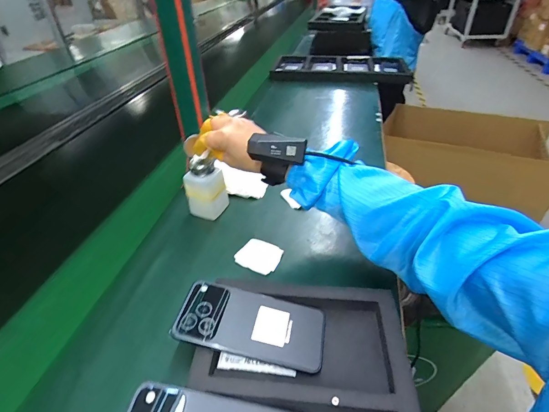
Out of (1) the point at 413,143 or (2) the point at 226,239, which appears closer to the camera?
(2) the point at 226,239

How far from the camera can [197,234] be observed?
0.529m

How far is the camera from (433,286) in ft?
1.028

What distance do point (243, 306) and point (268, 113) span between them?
0.965 m

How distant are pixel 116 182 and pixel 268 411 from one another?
106.4cm

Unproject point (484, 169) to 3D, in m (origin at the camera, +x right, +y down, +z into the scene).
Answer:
(0.704, -0.123, 1.079)

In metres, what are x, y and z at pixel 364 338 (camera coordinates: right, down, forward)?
(0.101, 0.148, 0.359)

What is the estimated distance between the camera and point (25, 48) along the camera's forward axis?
1720 mm

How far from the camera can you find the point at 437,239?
0.314 meters

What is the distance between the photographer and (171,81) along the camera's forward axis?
0.537 m

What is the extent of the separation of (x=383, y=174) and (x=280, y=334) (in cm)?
22.1

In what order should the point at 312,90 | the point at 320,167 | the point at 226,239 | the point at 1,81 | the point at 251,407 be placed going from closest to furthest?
the point at 251,407
the point at 320,167
the point at 226,239
the point at 312,90
the point at 1,81

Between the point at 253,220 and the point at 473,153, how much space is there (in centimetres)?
90.8

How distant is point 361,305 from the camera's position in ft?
1.253

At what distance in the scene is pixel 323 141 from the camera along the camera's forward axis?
128.7cm

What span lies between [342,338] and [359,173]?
0.626 ft

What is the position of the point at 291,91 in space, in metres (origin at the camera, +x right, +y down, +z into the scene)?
(0.061, -0.406, 1.142)

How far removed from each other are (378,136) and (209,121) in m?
0.492

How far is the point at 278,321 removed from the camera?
1.200 feet

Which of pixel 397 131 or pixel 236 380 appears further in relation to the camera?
pixel 397 131

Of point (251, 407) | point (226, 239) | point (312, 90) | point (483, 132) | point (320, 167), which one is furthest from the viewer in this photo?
point (483, 132)

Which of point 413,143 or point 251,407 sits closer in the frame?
point 251,407

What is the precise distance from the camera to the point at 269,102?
46.52 inches
